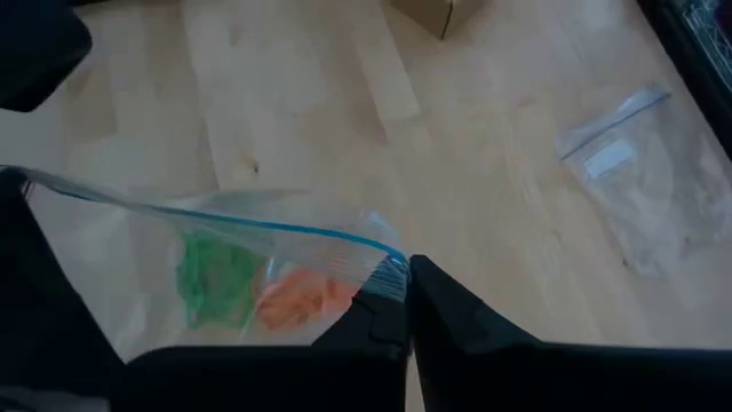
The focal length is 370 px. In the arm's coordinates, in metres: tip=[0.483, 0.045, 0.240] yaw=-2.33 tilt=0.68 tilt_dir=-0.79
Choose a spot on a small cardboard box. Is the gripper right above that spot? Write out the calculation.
Small cardboard box: pixel (440, 16)
Spot straight below the gripper: (375, 312)
Error right in the image: about 0.064 m
Error up in the image: about 0.290 m
Image right, in the arm's axes = (cos(yaw), sin(yaw)) = (cos(-2.33), sin(-2.33)) = (-0.688, -0.725)
Image up, in the arm's axes = (-sin(yaw), cos(yaw)) = (0.725, -0.688)
Move = error right * image right + error up * image up = 0.064 * (-0.688, -0.725) + 0.290 * (0.725, -0.688) = (0.166, -0.246) m
Goal = tip + move = (0.483, 0.045) + (0.166, -0.246) = (0.649, -0.201) m
Length of the move = sqrt(0.166^2 + (-0.246)^2) = 0.297 m
Lined up (within 0.02 m)? 0.297 >= 0.02, so no
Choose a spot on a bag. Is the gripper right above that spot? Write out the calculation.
Bag: pixel (646, 166)
Spot straight below the gripper: (375, 312)
Error right in the image: about 0.274 m
Error up in the image: about 0.143 m
Image right, in the arm's axes = (cos(yaw), sin(yaw)) = (cos(-2.33), sin(-2.33)) = (-0.688, -0.725)
Image up, in the arm's axes = (-sin(yaw), cos(yaw)) = (0.725, -0.688)
Move = error right * image right + error up * image up = 0.274 * (-0.688, -0.725) + 0.143 * (0.725, -0.688) = (-0.085, -0.297) m
Goal = tip + move = (0.483, 0.045) + (-0.085, -0.297) = (0.398, -0.252) m
Length of the move = sqrt((-0.085)^2 + (-0.297)^2) = 0.309 m
Lined up (within 0.02 m)? 0.309 >= 0.02, so no
